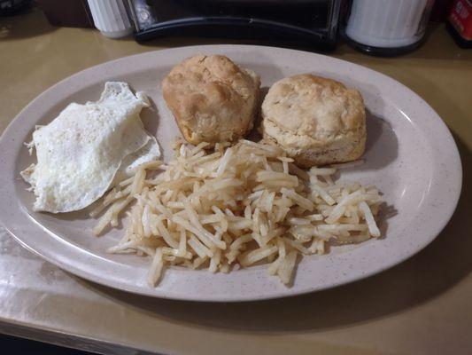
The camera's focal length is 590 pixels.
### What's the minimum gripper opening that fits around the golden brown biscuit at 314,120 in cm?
6.8

